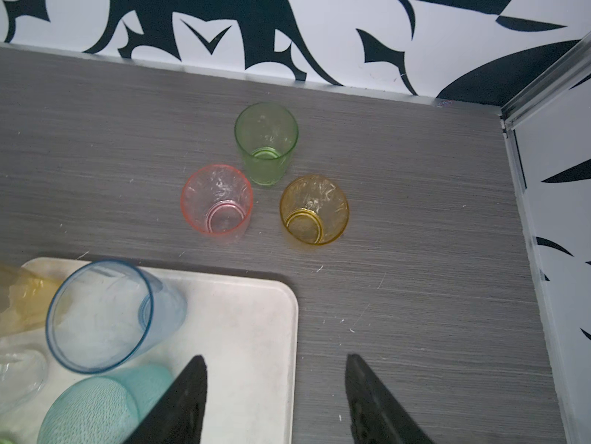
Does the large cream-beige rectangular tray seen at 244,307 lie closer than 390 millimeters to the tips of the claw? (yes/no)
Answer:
Yes
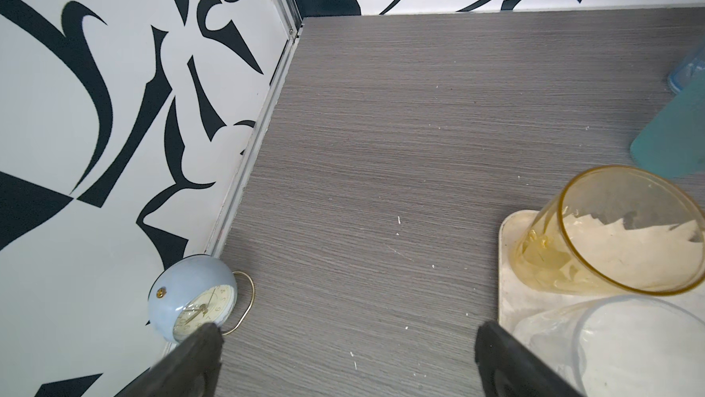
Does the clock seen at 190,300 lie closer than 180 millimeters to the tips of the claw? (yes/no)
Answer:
No
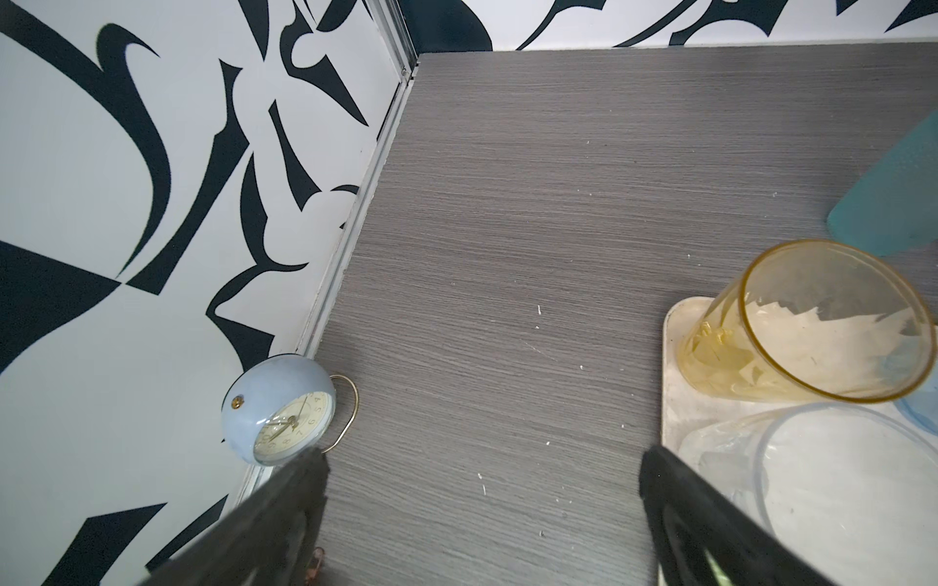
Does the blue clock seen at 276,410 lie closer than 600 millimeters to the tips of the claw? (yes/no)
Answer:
Yes
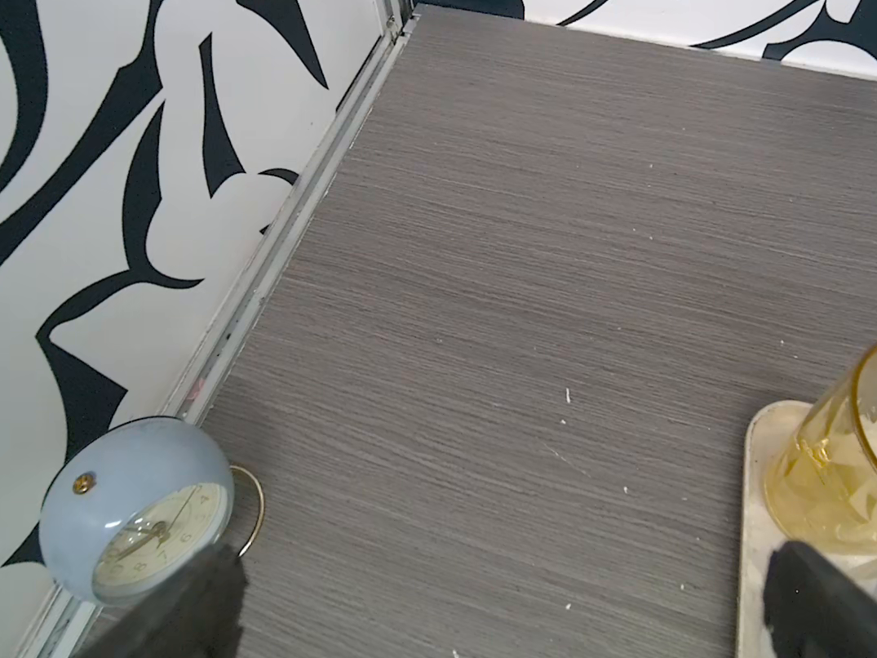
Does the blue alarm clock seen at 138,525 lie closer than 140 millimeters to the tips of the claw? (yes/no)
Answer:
No
